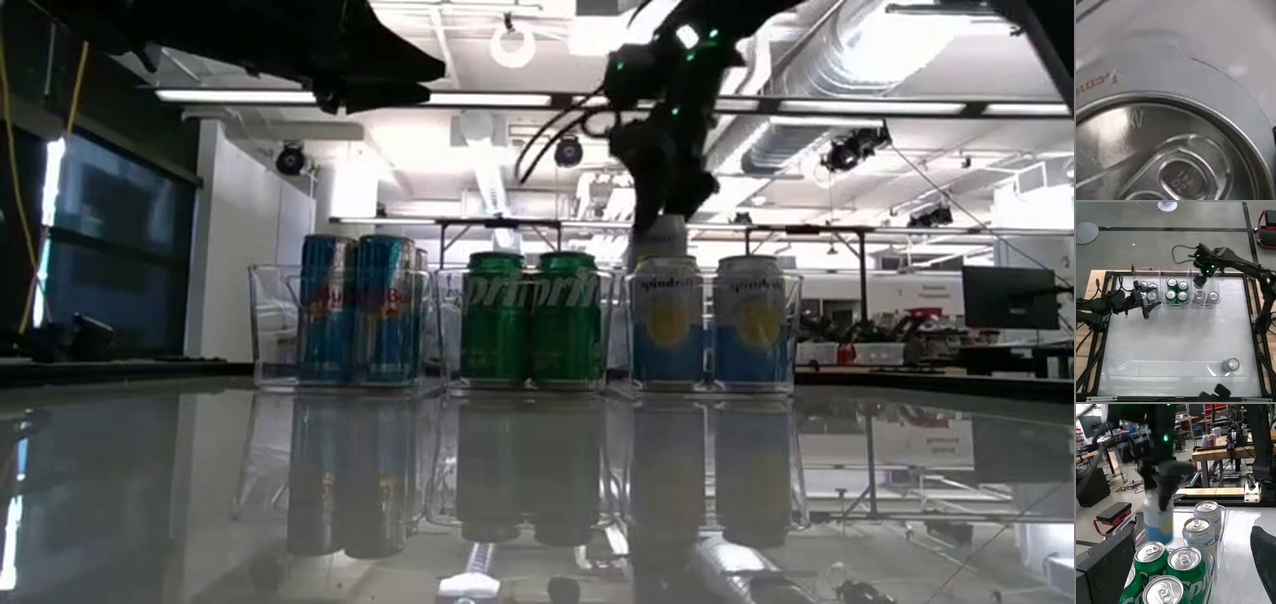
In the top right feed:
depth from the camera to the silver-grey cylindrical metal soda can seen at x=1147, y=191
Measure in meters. about 0.100 meters
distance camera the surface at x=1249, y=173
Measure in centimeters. about 10.0 centimeters
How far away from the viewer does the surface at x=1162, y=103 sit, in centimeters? about 9.7 centimeters
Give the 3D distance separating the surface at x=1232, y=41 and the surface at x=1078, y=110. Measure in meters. about 0.218 meters
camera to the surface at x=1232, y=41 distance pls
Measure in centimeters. about 29.8 centimeters
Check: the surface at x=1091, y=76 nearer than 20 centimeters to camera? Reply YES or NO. YES
